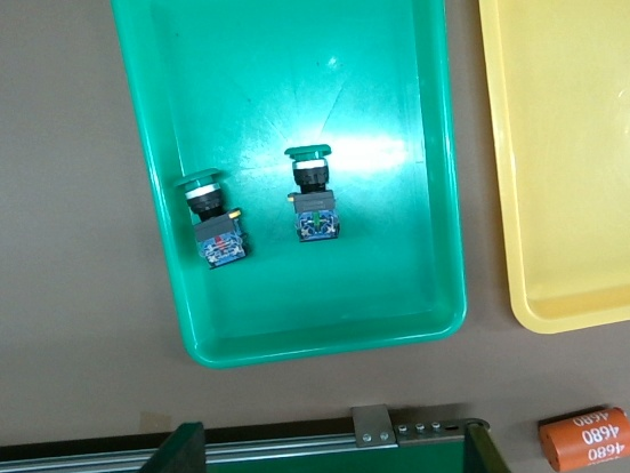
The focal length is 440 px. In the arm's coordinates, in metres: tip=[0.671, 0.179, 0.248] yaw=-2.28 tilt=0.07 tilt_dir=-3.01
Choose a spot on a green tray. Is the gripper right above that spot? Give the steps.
Green tray: at (344, 69)
Going straight down, the gripper lands at: (339, 297)
Error right in the picture ≈ 0.007 m
Error up in the picture ≈ 0.199 m
Picture right, in the arm's axes = (cos(yaw), sin(yaw)) = (cos(-2.28), sin(-2.28)) = (-0.651, -0.759)
Picture up, in the arm's axes = (-sin(yaw), cos(yaw)) = (0.759, -0.651)
Move = error right × picture right + error up × picture up = 0.007 × (-0.651, -0.759) + 0.199 × (0.759, -0.651) = (0.146, -0.135) m
Goal = tip + move = (0.671, 0.179) + (0.146, -0.135) = (0.817, 0.044) m
Length of the move = √(0.146² + (-0.135)²) = 0.199 m
Lined up (within 0.02 m)? 0.199 ≥ 0.02, so no
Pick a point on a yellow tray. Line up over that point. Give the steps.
Yellow tray: at (605, 171)
Going straight down, the gripper lands at: (339, 297)
Error right in the picture ≈ 0.245 m
Error up in the picture ≈ 0.113 m
Picture right, in the arm's axes = (cos(yaw), sin(yaw)) = (cos(-2.28), sin(-2.28)) = (-0.651, -0.759)
Picture up, in the arm's axes = (-sin(yaw), cos(yaw)) = (0.759, -0.651)
Move = error right × picture right + error up × picture up = 0.245 × (-0.651, -0.759) + 0.113 × (0.759, -0.651) = (-0.074, -0.260) m
Goal = tip + move = (0.671, 0.179) + (-0.074, -0.260) = (0.597, -0.081) m
Length of the move = √((-0.074)² + (-0.260)²) = 0.270 m
Lined up before moving (within 0.02 m)? 0.270 ≥ 0.02, so no
